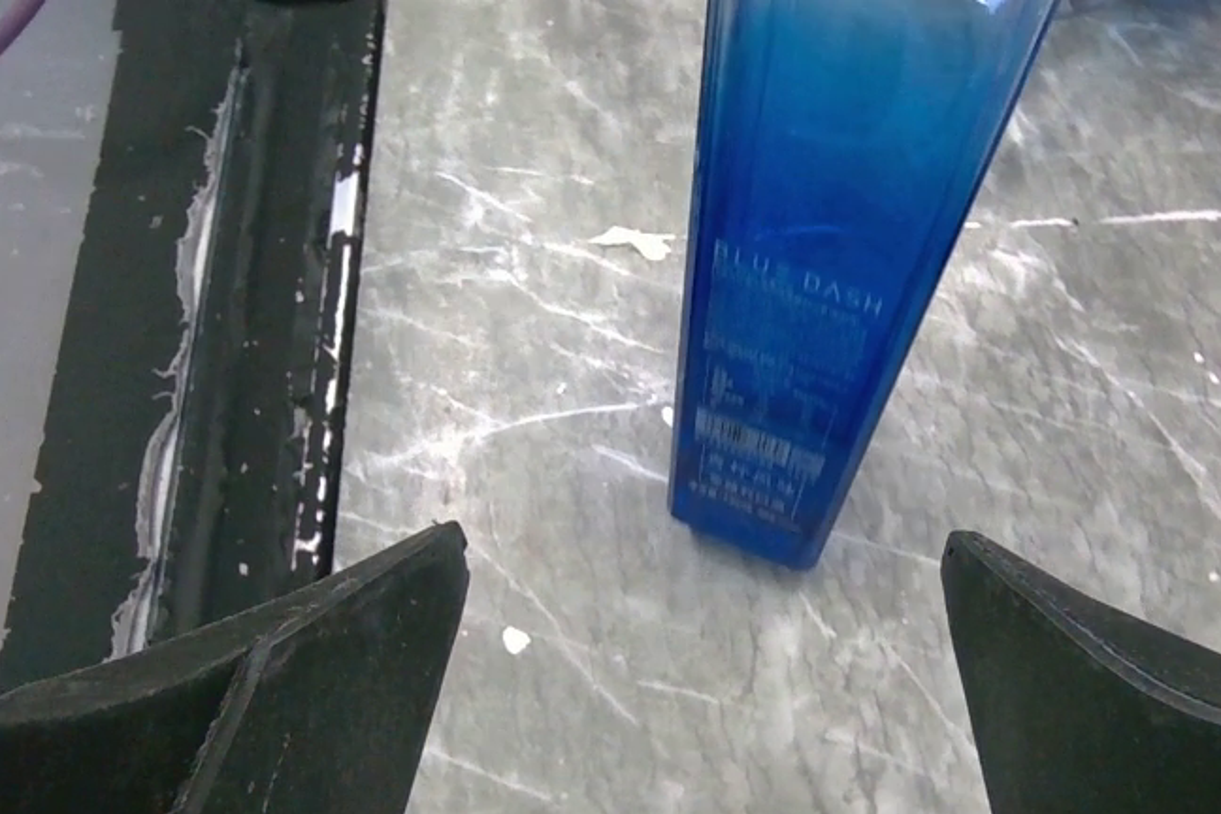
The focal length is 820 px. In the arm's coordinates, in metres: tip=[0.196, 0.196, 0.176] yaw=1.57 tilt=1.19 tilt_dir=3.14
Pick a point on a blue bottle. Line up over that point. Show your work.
Blue bottle: pixel (858, 93)
Where the gripper would land: (712, 638)
Error right in the image ≈ 0.030 m
Error up in the image ≈ 0.083 m
Image right, in the arm's axes = (cos(yaw), sin(yaw)) = (cos(1.57), sin(1.57)) = (0.001, 1.000)
Image up, in the arm's axes = (-sin(yaw), cos(yaw)) = (-1.000, 0.001)
Move = error right × image right + error up × image up = 0.030 × (0.001, 1.000) + 0.083 × (-1.000, 0.001) = (-0.083, 0.030) m
Target = tip + move = (0.196, 0.196) + (-0.083, 0.030) = (0.113, 0.226) m
Length of the move = √((-0.083)² + 0.030²) = 0.088 m
Already lined up (within 0.02 m)? 0.088 ≥ 0.02, so no
